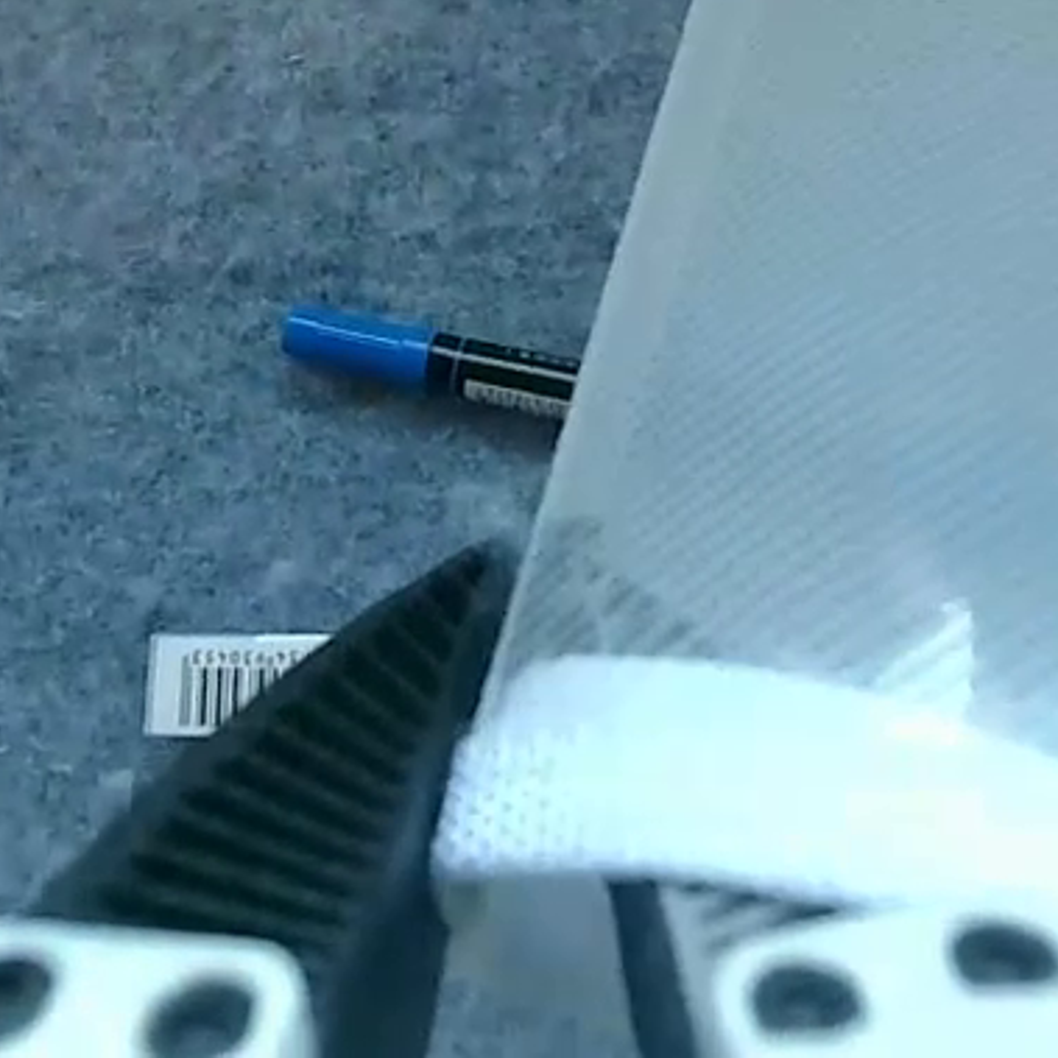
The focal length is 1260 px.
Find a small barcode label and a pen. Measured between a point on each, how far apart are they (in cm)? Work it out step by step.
Small barcode label: pixel (202, 674), depth: about 20.6 cm
Pen: pixel (420, 358), depth: about 21.0 cm
Difference in the image plane: about 6.2 cm
Depth difference = 21.0 - 20.6 = 0.4 cm
Total distance = sqrt(difference in the image plane^2 + depth difference^2) = sqrt(6.2^2 + 0.4^2) = 6.2 cm
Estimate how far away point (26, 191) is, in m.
0.226
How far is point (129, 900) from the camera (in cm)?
8.3
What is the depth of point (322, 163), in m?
0.224
